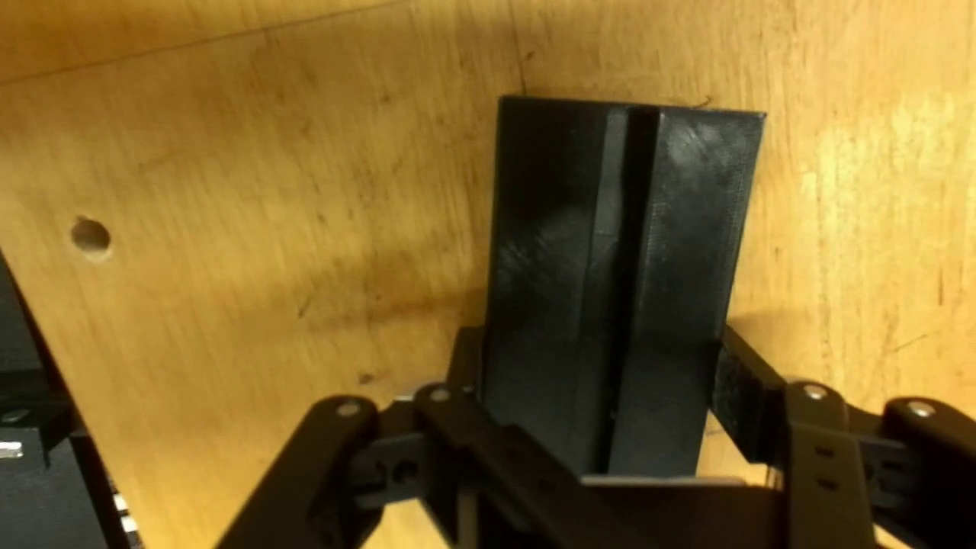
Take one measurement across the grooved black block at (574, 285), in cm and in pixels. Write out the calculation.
Real size ~ 6.3 cm
Opposite edges: (490, 280), (728, 296)
Apparent size = sqrt((728 - 490)**2 + (296 - 280)**2) = 239 px
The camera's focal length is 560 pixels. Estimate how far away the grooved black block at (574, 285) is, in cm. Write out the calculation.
Depth = focal length * real size / apparent size = 560 * 6.3 / 239 = 14.8 cm
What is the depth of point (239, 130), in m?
0.143
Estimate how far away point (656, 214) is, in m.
0.140
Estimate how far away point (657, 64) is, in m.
0.146
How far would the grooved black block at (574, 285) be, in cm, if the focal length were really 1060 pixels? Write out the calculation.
Depth = focal length * real size / apparent size = 1060 * 6.3 / 239 = 27.9 cm
